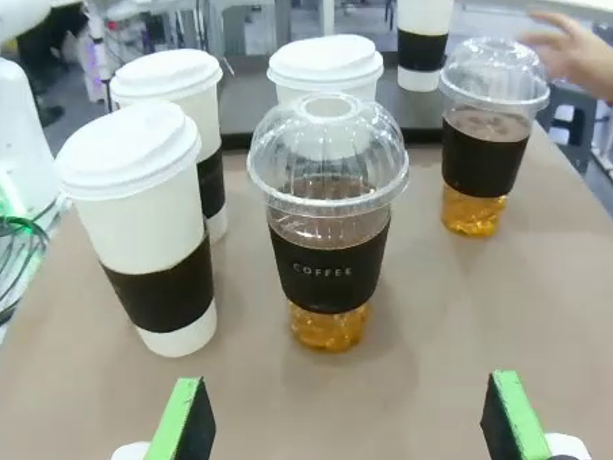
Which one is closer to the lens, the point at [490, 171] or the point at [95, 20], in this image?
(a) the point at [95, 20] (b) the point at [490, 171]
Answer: b
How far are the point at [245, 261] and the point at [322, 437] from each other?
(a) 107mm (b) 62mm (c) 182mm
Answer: c
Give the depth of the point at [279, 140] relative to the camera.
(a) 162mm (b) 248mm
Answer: b
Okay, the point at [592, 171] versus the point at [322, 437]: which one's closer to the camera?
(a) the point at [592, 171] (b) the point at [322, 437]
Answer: b
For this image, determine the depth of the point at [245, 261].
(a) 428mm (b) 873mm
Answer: a
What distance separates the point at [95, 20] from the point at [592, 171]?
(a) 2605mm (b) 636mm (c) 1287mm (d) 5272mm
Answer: a
